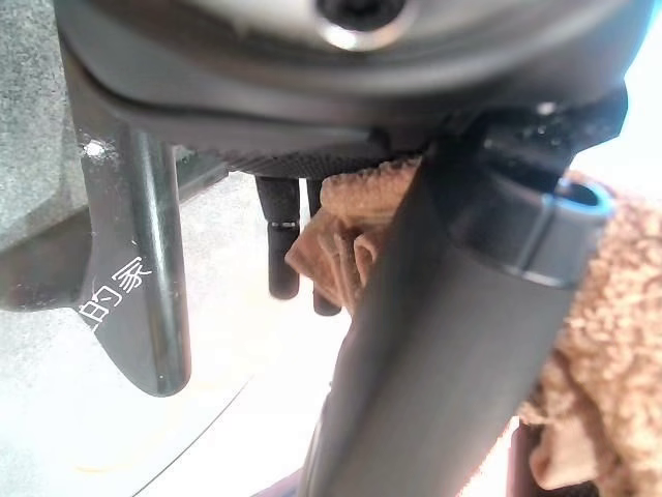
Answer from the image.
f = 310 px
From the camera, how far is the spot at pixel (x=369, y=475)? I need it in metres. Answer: approx. 0.066 m
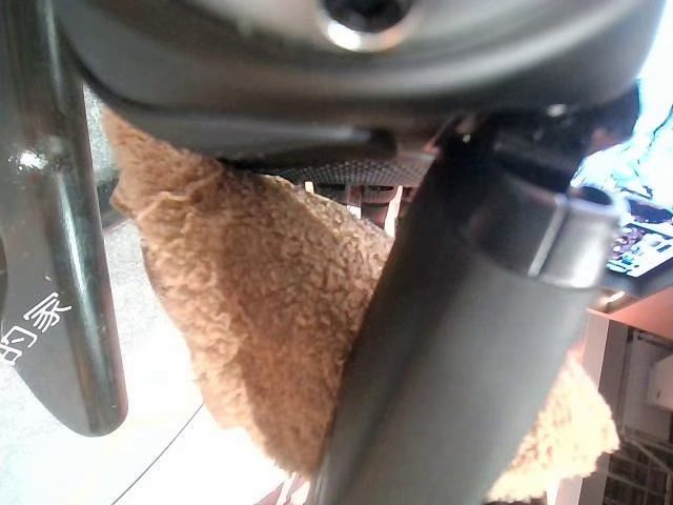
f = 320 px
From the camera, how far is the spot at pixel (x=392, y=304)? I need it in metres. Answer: approx. 0.064 m
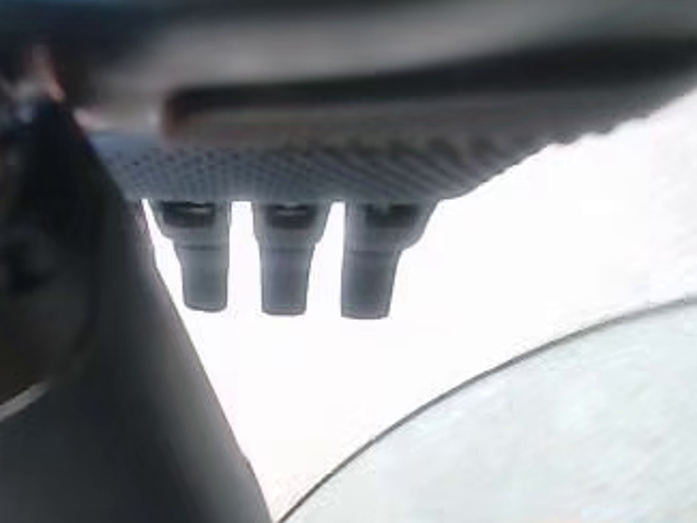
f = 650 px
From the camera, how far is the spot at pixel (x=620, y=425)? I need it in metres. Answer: approx. 0.263 m
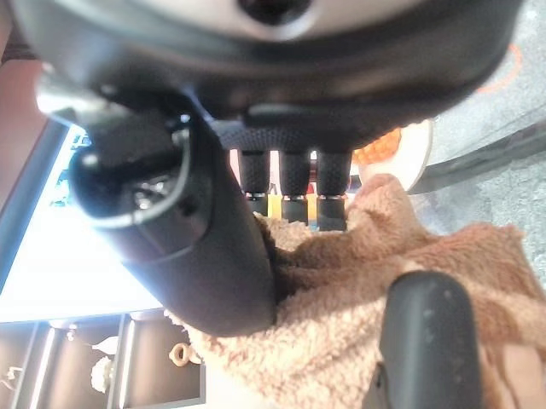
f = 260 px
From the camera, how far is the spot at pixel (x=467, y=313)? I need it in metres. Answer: approx. 0.064 m
